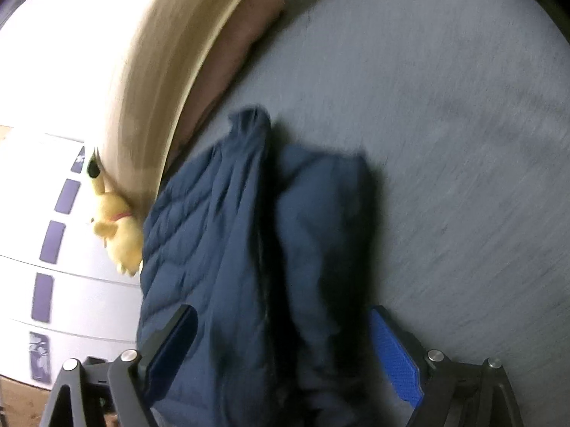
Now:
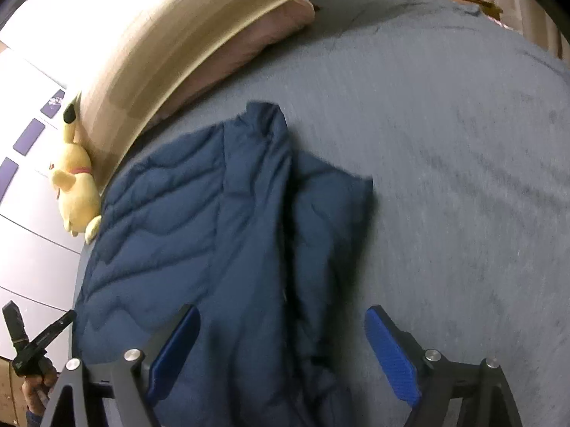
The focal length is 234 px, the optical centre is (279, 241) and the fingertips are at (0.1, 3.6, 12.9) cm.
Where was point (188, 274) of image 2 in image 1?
[200, 297]
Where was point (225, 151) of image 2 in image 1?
[218, 169]
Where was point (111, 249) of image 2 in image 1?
[146, 285]
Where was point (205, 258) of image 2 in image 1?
[209, 280]
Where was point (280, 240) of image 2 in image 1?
[256, 249]
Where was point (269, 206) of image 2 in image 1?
[239, 217]
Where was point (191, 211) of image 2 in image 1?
[198, 236]
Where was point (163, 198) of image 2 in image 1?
[180, 228]
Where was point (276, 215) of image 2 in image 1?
[248, 224]
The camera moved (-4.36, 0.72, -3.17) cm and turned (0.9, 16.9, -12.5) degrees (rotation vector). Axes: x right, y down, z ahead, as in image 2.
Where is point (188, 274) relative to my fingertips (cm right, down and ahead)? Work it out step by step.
In image 1: (200, 297)
Lens distortion: small
Corrected for the turn = (200, 297) rotated by (-0.9, -16.9, 12.5) degrees = (98, 281)
Parallax in x = 98 - 188 = -90 px
Pixels from centre = 98 - 279 = -181 px
Depth = (focal length * move right - pixels from centre * move ahead) / parallax = (234 * (-4.36) - (-181) * (-3.17)) / (-90) = (-1020.24 - 573.77) / (-90) = -1594.01 / (-90) = 17.7 cm
Right of the camera ~ -7.3 cm
Down from the camera ~ 2.6 cm
Offset = (right, down, depth) - fingertips = (-7.3, 2.6, 17.7) - (0.1, 3.6, 12.9) = (-7.4, -1.0, 4.8) cm
Is that point where the fingertips would close? no
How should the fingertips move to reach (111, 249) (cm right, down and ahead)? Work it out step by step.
In image 1: (146, 285)
Lens distortion: too large to triangulate
Estimated depth ~ 24.7 cm
Right of the camera ~ -21.9 cm
Down from the camera ~ 1.0 cm
Offset = (right, down, depth) - fingertips = (-21.9, 1.0, 24.7) - (0.1, 3.6, 12.9) = (-22.0, -2.6, 11.8) cm
Is that point where the fingertips would close? no
